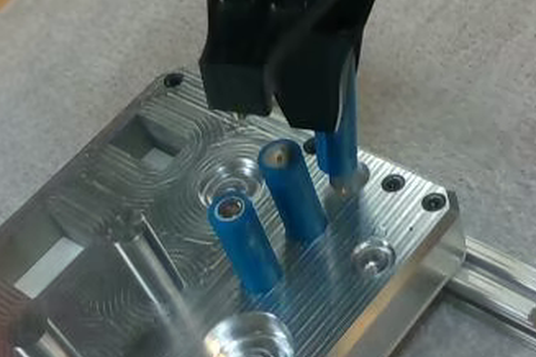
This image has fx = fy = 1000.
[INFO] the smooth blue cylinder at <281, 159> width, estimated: 1.7cm
